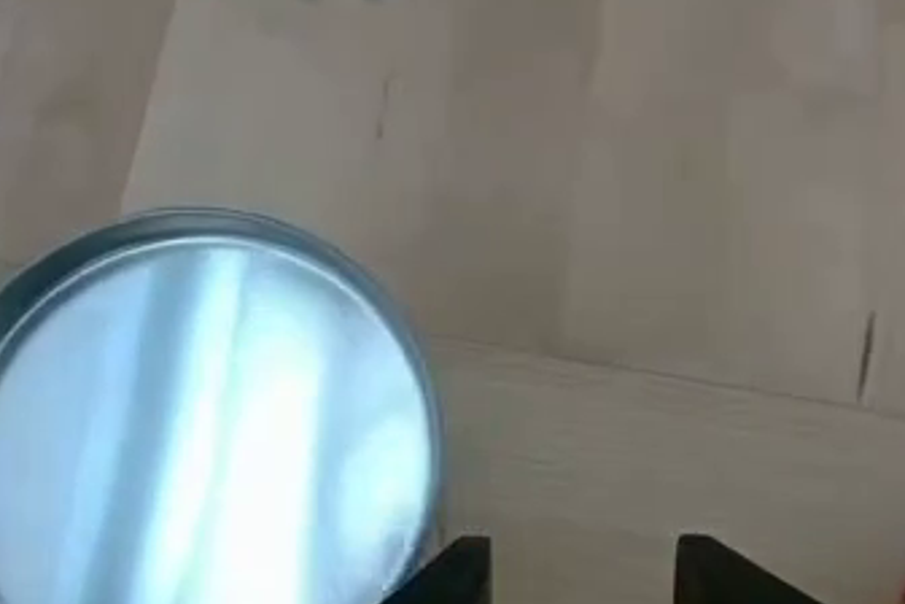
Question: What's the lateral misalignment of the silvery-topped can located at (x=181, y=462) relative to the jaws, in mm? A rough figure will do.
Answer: left: 52

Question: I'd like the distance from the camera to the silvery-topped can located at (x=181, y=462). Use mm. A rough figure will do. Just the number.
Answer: 117

